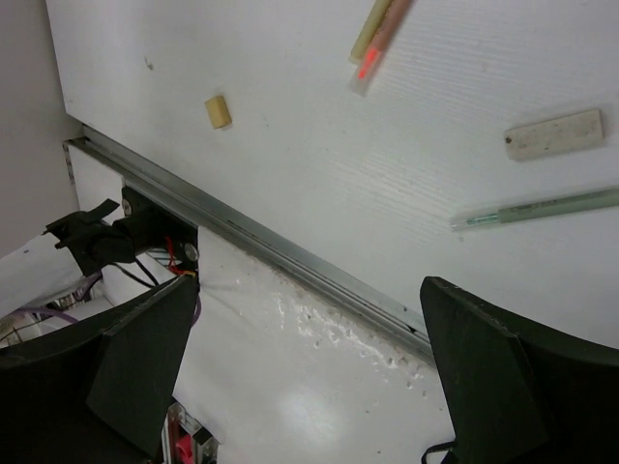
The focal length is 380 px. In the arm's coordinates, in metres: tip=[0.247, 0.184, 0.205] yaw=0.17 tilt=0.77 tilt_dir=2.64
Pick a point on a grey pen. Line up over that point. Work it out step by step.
Grey pen: pixel (603, 198)
Where the gripper would land: (466, 175)
Offset right in the image ≈ 0.088 m
Offset up in the image ≈ -0.001 m
Image right, in the arm's axes = (cos(yaw), sin(yaw)) = (cos(0.17), sin(0.17)) = (0.986, 0.169)
Image up, in the arm's axes = (-sin(yaw), cos(yaw)) = (-0.169, 0.986)
Move = offset right × image right + offset up × image up = 0.088 × (0.986, 0.169) + (-0.001) × (-0.169, 0.986) = (0.087, 0.014) m
New position = tip + move = (0.247, 0.184) + (0.087, 0.014) = (0.334, 0.198) m
Distance to move = √(0.087² + 0.014²) = 0.088 m
Lined up before moving (within 0.02 m)? 0.088 ≥ 0.02, so no
